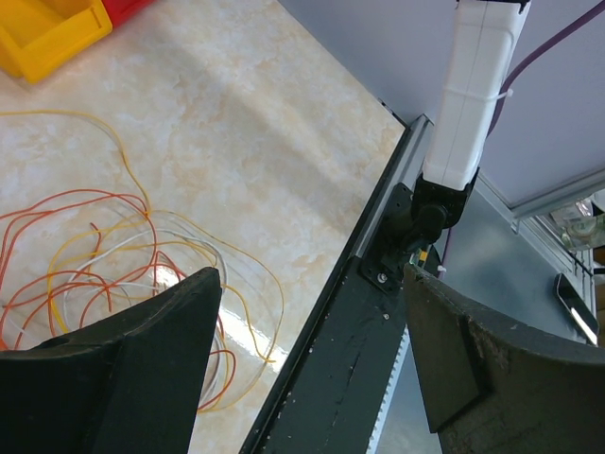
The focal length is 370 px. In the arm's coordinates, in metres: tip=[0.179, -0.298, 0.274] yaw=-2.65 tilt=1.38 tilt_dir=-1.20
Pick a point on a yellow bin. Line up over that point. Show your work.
Yellow bin: at (30, 23)
Going straight down, the gripper lands at: (173, 357)
Error right in the image ≈ -0.206 m
Error up in the image ≈ 0.320 m
Image right, in the arm's axes = (cos(yaw), sin(yaw)) = (cos(-2.65), sin(-2.65)) = (-0.882, -0.472)
Image up, in the arm's axes = (-sin(yaw), cos(yaw)) = (0.472, -0.882)
Move = error right × image right + error up × image up = -0.206 × (-0.882, -0.472) + 0.320 × (0.472, -0.882) = (0.333, -0.185) m
New position = tip + move = (0.179, -0.298) + (0.333, -0.185) = (0.512, -0.483) m
Distance to move = √(0.333² + (-0.185)²) = 0.381 m
Already lined up (within 0.02 m)? 0.381 ≥ 0.02, so no
